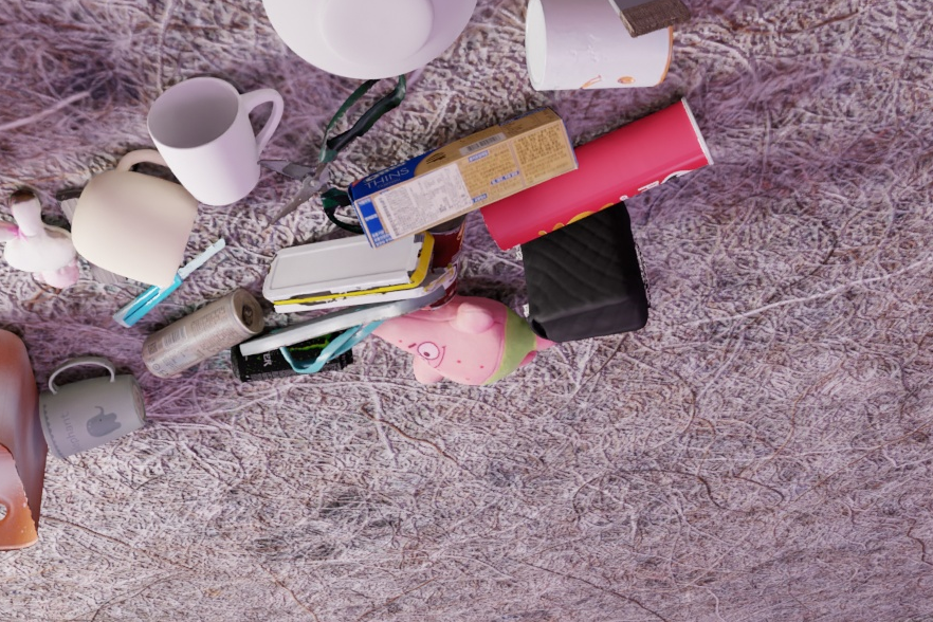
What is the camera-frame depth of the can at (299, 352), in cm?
112.4
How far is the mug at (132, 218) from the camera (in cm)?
89.3
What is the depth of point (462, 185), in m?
0.875
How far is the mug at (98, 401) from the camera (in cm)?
113.3
